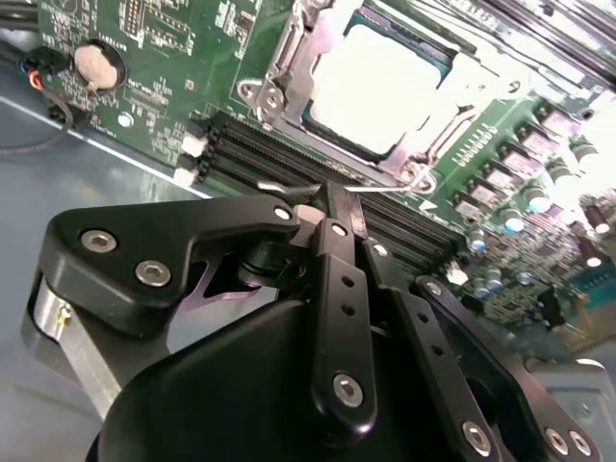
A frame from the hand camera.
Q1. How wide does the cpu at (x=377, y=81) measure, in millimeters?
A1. approximately 47 mm

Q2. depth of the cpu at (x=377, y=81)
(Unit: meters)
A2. approximately 0.150 m

